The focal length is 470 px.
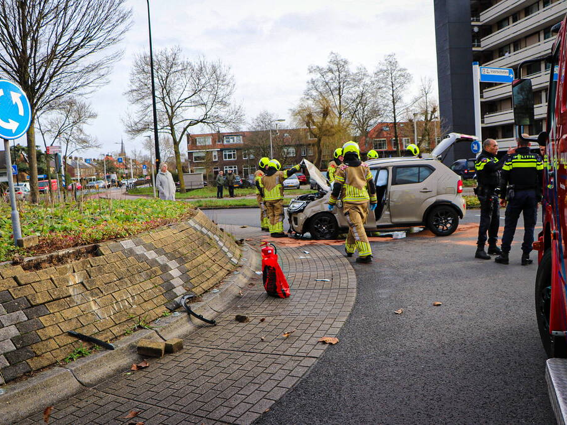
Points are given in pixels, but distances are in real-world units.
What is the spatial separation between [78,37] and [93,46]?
43 cm

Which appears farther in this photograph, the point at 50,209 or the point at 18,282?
the point at 50,209

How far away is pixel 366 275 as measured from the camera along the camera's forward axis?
7.39 m

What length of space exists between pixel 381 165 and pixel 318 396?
7.75 m

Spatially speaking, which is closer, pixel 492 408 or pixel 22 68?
pixel 492 408

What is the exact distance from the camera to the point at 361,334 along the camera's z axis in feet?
15.6

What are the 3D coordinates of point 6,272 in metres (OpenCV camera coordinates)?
(-2.41, 0.52, 4.09)

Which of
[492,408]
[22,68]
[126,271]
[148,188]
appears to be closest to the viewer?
[492,408]

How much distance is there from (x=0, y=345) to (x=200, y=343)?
69.3 inches

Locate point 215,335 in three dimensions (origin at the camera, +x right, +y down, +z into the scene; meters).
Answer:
(-0.71, 1.28, 4.92)

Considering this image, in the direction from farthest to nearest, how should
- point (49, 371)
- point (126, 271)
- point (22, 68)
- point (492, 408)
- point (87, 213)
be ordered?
point (22, 68)
point (87, 213)
point (126, 271)
point (49, 371)
point (492, 408)

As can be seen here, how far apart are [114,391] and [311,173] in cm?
815

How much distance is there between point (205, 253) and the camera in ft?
22.9

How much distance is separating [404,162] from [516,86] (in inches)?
252

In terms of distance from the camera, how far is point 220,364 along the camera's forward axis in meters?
4.13

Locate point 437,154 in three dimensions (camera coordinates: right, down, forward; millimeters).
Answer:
(3855, -1452, 11974)

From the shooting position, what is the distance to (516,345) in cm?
422

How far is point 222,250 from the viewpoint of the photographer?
25.8 ft

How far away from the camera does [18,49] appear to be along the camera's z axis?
33.0ft

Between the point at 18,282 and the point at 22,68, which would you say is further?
the point at 22,68

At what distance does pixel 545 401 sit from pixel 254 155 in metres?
58.3

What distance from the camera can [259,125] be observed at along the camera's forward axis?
6170 centimetres

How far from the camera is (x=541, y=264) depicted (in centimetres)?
388
